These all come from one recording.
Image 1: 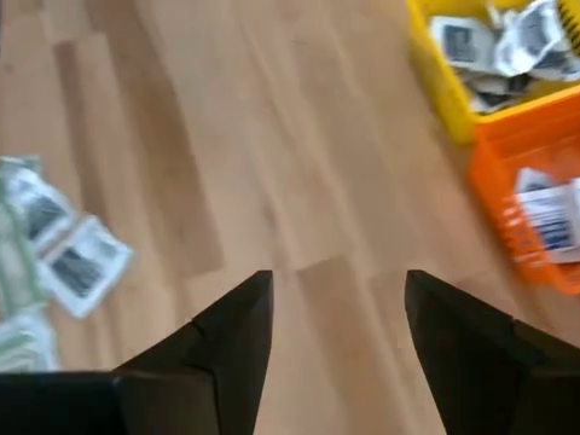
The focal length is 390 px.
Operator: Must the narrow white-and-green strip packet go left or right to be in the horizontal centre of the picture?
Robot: right
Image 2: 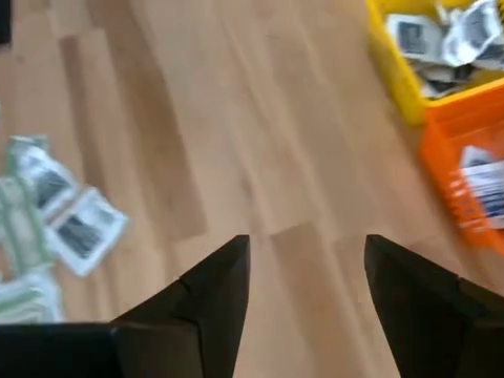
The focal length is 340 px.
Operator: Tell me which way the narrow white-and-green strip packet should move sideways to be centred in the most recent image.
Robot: right
